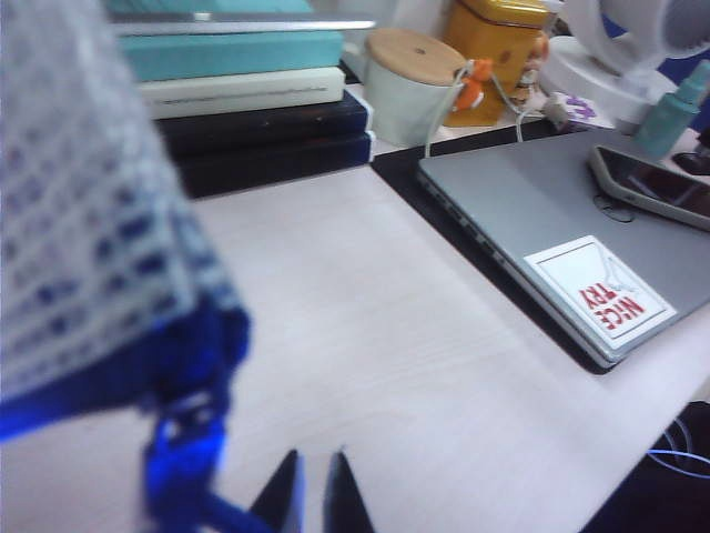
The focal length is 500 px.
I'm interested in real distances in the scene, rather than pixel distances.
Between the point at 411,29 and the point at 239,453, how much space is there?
1.512ft

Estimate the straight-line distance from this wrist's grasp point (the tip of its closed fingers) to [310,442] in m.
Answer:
0.180

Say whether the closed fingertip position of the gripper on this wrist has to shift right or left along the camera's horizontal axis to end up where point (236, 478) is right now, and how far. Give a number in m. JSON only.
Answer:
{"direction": "left", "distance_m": 0.052}

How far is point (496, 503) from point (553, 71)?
23.20 inches

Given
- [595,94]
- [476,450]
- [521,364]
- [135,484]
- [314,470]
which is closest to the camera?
[135,484]

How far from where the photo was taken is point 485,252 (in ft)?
1.366

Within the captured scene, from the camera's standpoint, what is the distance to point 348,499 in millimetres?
82

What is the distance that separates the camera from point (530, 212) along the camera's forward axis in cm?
44.8

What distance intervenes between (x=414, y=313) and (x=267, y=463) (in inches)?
5.73

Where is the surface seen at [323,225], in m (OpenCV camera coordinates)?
(-0.032, -0.033, 0.394)

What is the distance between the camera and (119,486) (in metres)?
0.227

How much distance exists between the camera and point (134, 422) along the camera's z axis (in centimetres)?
24.9

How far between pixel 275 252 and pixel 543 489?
0.224m

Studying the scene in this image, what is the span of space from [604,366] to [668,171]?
11.64 inches

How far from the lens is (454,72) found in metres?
0.475

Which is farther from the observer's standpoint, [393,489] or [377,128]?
[377,128]

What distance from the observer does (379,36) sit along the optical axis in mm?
485

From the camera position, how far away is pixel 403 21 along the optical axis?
0.526m

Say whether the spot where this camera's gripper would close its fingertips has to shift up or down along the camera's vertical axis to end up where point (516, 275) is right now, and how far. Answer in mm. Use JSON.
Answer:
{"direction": "up", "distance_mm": 32}

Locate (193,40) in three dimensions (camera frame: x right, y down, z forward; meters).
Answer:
(-0.118, -0.157, 0.349)

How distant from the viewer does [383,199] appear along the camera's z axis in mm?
440

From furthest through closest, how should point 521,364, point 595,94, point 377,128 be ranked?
1. point 595,94
2. point 377,128
3. point 521,364

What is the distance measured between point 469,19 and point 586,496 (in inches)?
17.53

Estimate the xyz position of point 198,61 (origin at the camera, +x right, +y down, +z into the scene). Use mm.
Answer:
(-117, -145, 356)

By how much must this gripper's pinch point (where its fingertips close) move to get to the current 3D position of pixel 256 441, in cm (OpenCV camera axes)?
(-4.6, 5.1, 16.3)

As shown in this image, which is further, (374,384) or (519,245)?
(519,245)

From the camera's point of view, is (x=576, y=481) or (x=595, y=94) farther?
(x=595, y=94)
